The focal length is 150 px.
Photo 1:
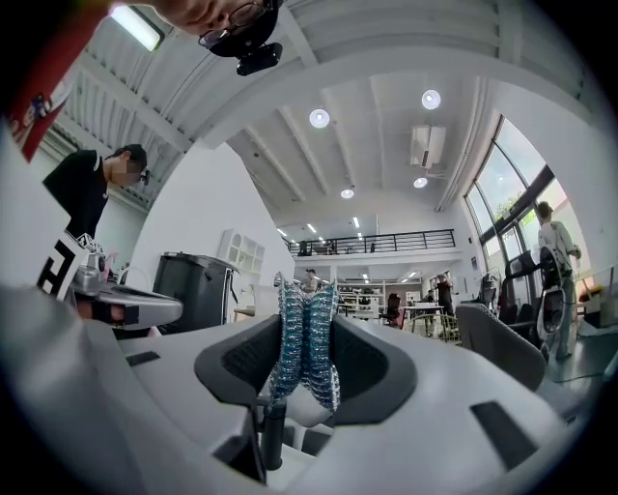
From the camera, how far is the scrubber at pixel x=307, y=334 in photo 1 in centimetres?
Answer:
9cm
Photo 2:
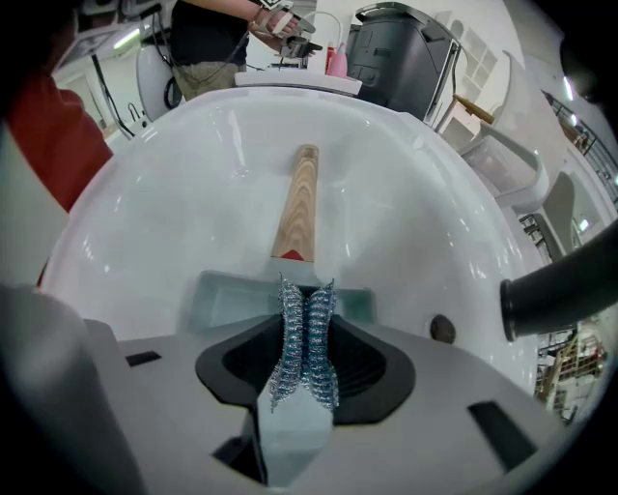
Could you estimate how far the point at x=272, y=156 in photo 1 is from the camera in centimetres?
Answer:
390cm
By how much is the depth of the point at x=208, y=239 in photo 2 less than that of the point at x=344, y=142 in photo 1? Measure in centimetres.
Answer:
322cm
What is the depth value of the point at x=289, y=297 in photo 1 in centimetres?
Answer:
10cm
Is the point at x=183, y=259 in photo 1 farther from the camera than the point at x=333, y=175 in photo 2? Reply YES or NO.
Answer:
YES
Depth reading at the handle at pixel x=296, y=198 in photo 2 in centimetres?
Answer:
14cm
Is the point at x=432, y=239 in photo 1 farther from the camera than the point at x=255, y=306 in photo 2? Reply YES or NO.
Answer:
YES
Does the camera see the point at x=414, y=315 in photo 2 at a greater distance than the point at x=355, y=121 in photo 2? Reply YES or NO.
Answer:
NO
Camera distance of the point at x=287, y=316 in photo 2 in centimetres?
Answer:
9cm
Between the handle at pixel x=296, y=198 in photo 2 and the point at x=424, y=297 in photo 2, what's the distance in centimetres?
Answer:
14cm
